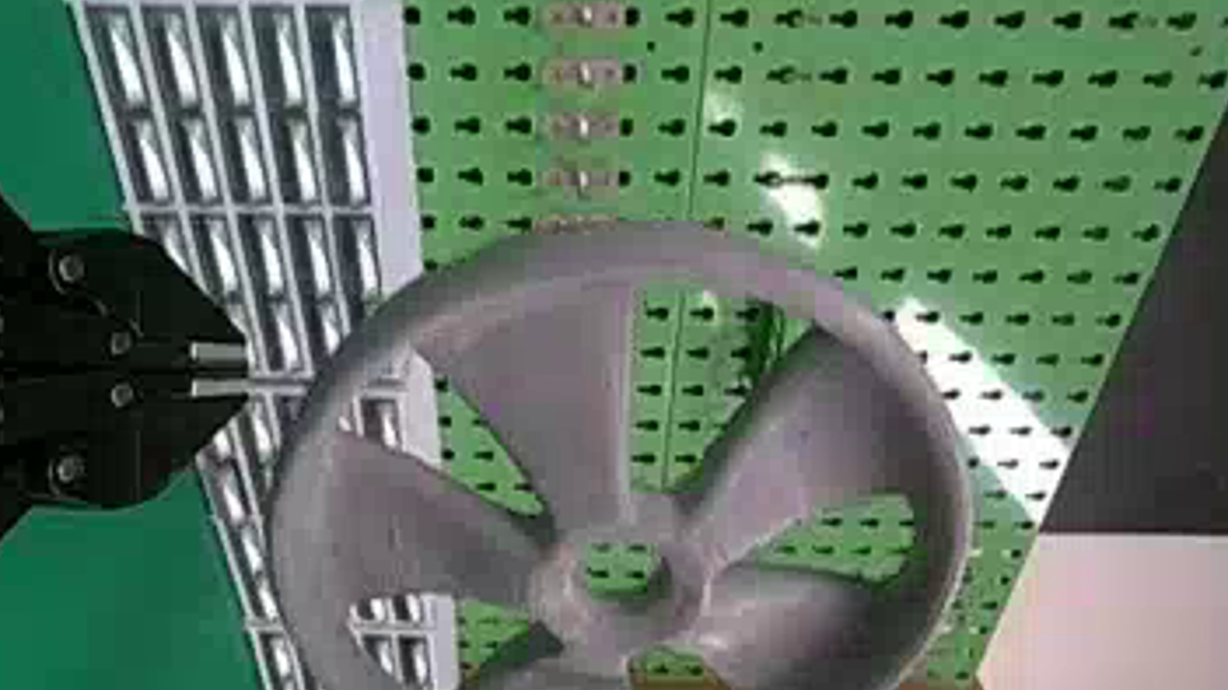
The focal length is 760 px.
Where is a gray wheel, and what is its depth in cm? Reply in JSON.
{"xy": [809, 635], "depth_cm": 35.8}
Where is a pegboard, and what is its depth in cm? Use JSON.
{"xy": [928, 110], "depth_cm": 71.5}
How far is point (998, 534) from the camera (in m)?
0.98
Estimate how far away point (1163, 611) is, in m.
1.16
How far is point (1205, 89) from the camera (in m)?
0.70
